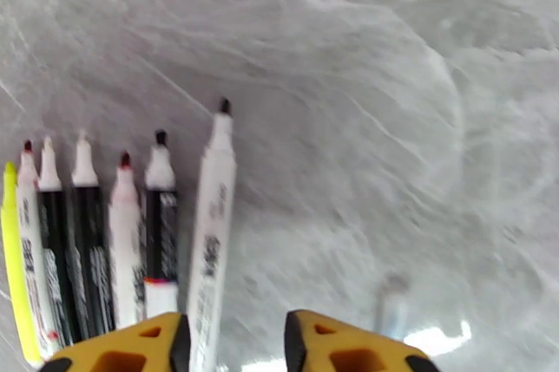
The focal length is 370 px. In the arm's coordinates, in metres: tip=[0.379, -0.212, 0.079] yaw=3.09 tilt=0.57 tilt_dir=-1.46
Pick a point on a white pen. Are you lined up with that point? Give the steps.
White pen: pixel (218, 171)
Spot straight below the gripper: (259, 264)
Gap right in the picture: about -0.018 m
Gap up in the picture: about 0.043 m
Picture right, in the arm's axes = (cos(yaw), sin(yaw)) = (cos(3.09), sin(3.09)) = (-0.999, 0.052)
Picture up, in the arm's axes = (-sin(yaw), cos(yaw)) = (-0.052, -0.999)
Move = gap right * picture right + gap up * picture up = -0.018 * (-0.999, 0.052) + 0.043 * (-0.052, -0.999) = (0.016, -0.044) m
Goal = tip + move = (0.379, -0.212) + (0.016, -0.044) = (0.395, -0.256) m
Distance to move = sqrt(0.016^2 + (-0.044)^2) = 0.047 m
Lined up (within 0.02 m)? 0.047 >= 0.02, so no
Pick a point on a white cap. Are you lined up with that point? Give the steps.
White cap: pixel (49, 183)
Spot straight below the gripper: (259, 264)
Gap right in the picture: about -0.105 m
Gap up in the picture: about 0.035 m
Picture right, in the arm's axes = (cos(yaw), sin(yaw)) = (cos(3.09), sin(3.09)) = (-0.999, 0.052)
Picture up, in the arm's axes = (-sin(yaw), cos(yaw)) = (-0.052, -0.999)
Move = gap right * picture right + gap up * picture up = -0.105 * (-0.999, 0.052) + 0.035 * (-0.052, -0.999) = (0.103, -0.040) m
Goal = tip + move = (0.379, -0.212) + (0.103, -0.040) = (0.482, -0.252) m
Distance to move = sqrt(0.103^2 + (-0.040)^2) = 0.110 m
Lined up (within 0.02 m)? 0.110 >= 0.02, so no
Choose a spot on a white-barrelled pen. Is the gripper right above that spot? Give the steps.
White-barrelled pen: pixel (27, 178)
Spot straight below the gripper: (259, 264)
Gap right in the picture: about -0.120 m
Gap up in the picture: about 0.037 m
Picture right, in the arm's axes = (cos(yaw), sin(yaw)) = (cos(3.09), sin(3.09)) = (-0.999, 0.052)
Picture up, in the arm's axes = (-sin(yaw), cos(yaw)) = (-0.052, -0.999)
Move = gap right * picture right + gap up * picture up = -0.120 * (-0.999, 0.052) + 0.037 * (-0.052, -0.999) = (0.118, -0.043) m
Goal = tip + move = (0.379, -0.212) + (0.118, -0.043) = (0.497, -0.255) m
Distance to move = sqrt(0.118^2 + (-0.043)^2) = 0.126 m
Lined up (within 0.02 m)? 0.126 >= 0.02, so no
